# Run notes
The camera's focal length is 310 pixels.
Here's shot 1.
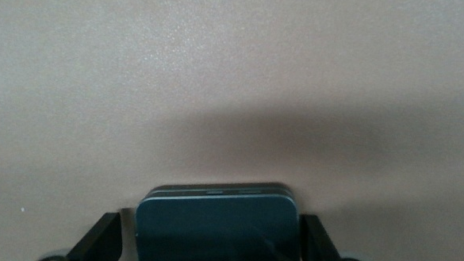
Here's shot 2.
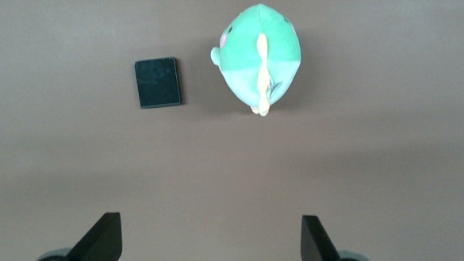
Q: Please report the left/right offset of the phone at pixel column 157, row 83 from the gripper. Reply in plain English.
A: Looks like 12.1 centimetres to the left.
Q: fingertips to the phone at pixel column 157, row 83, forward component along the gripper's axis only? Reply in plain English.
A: Still 38.7 centimetres.
